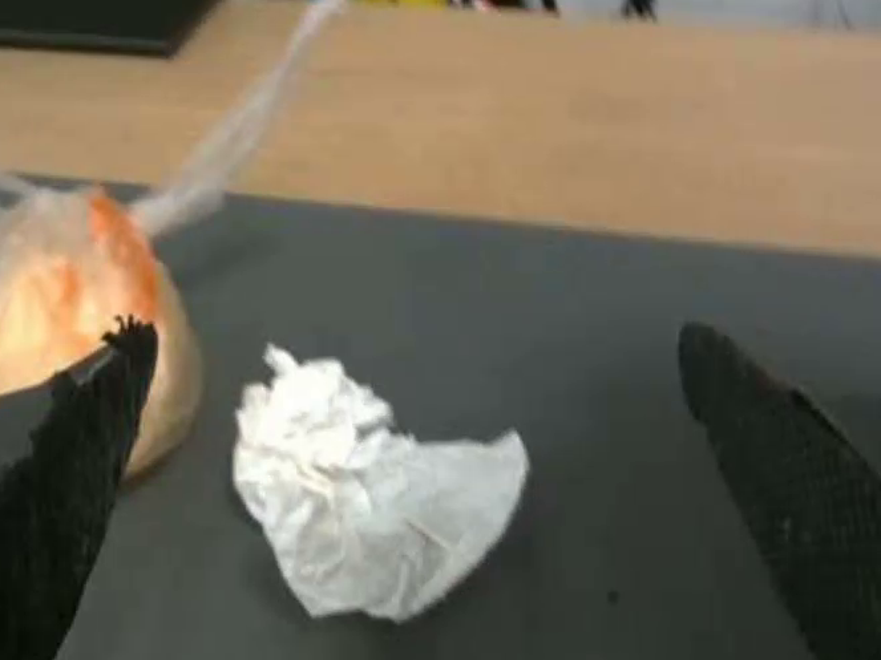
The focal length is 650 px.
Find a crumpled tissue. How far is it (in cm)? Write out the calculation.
Position in the image: (374, 503)
Edges: (232, 451), (487, 553)
Size in the image = sqrt((487 - 232)^2 + (553 - 451)^2) = 275 px
True size: about 8.6 cm
Distance from the camera = focal length * true size / size in the image = 650 * 8.6 / 275 = 20.3 cm
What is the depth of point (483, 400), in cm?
25.9
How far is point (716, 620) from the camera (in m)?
0.20
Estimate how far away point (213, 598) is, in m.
0.20
